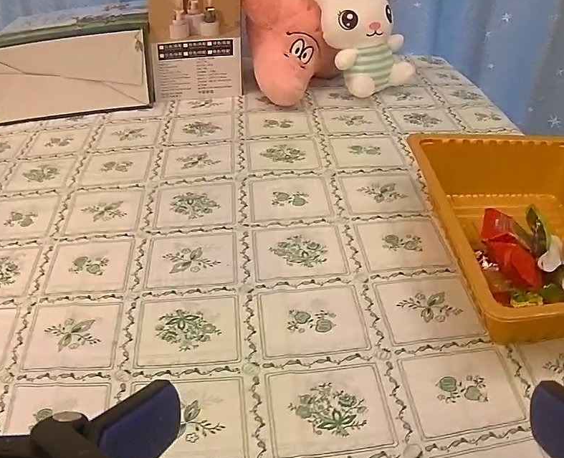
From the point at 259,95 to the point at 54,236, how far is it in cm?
39.3

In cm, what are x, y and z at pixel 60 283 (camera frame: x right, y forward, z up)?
(-20.9, 47.2, -4.8)

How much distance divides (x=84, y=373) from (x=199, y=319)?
0.106 metres

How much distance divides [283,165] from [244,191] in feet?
0.224

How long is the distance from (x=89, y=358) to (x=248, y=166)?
0.997 ft

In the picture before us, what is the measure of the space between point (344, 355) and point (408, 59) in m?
0.700

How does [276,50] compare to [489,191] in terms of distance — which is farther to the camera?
[276,50]

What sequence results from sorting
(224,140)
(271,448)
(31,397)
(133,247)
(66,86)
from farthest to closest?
(66,86) > (224,140) > (133,247) > (31,397) > (271,448)

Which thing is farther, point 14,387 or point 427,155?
point 427,155

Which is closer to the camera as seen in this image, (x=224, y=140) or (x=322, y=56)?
(x=224, y=140)

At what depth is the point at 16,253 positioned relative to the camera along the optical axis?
0.507m

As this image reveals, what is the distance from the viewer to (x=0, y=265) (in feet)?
1.618

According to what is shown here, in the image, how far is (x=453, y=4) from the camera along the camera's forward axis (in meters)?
0.934

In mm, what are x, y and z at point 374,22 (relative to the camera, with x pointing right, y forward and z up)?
(126, 727, 300)

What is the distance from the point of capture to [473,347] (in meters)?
0.400

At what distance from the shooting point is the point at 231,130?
0.699 metres

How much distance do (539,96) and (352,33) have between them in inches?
20.74

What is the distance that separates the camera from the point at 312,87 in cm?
81.4

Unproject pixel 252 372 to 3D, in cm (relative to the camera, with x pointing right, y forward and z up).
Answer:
(-2.3, 39.2, -10.6)

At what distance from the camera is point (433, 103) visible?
772 millimetres

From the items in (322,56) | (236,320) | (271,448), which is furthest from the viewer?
(322,56)

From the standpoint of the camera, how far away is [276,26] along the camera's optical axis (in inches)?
29.76

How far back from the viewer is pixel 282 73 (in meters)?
0.737
